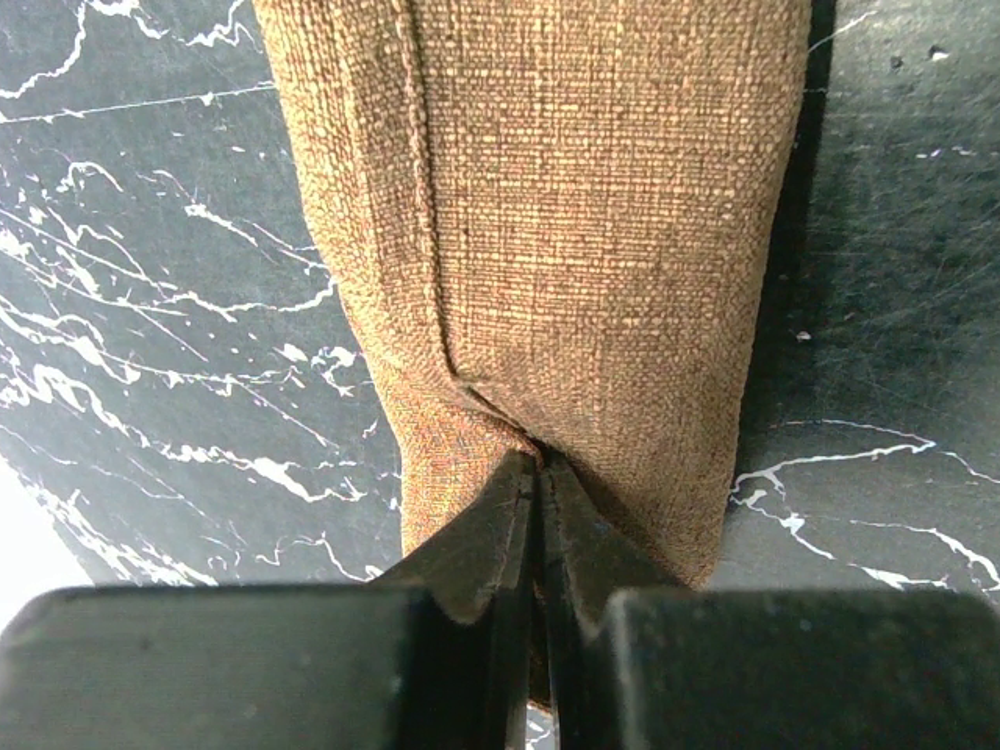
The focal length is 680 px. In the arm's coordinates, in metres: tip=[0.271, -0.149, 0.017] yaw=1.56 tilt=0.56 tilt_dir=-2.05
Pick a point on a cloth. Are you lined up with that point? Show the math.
Cloth: at (539, 141)
Going straight down, the gripper lands at: (554, 441)
Error right in the image ≈ 0.009 m, ignoring height (the point only appears left of the landing spot because of the viewpoint)
Error up in the image ≈ 0.075 m
Image right, in the arm's axes = (cos(yaw), sin(yaw)) = (cos(1.56), sin(1.56)) = (0.011, 1.000)
Image up, in the arm's axes = (-sin(yaw), cos(yaw)) = (-1.000, 0.011)
Move = error right × image right + error up × image up = 0.009 × (0.011, 1.000) + 0.075 × (-1.000, 0.011) = (-0.075, 0.010) m
New position = tip + move = (0.271, -0.149) + (-0.075, 0.010) = (0.196, -0.139) m
Distance to move = √((-0.075)² + 0.010²) = 0.076 m
Lined up (within 0.02 m)? 0.076 ≥ 0.02, so no
